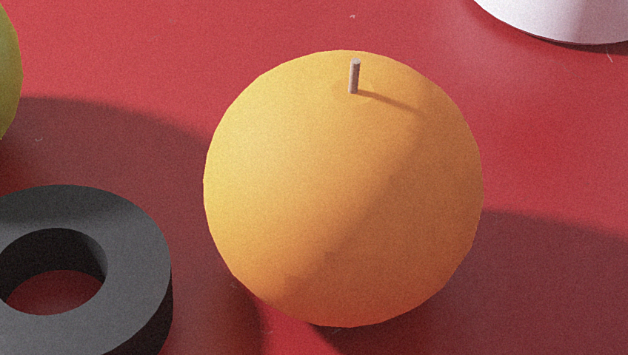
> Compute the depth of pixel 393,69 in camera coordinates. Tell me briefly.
Roughly 31 centimetres from the viewpoint.
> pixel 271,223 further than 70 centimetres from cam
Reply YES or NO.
NO.
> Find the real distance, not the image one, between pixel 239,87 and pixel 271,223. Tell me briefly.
Estimated: 13 centimetres.
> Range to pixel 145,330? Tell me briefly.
Close to 31 centimetres.
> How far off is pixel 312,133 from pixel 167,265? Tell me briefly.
Roughly 6 centimetres.
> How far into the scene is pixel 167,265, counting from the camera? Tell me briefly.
32 centimetres.
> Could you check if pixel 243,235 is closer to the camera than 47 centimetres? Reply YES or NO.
YES.
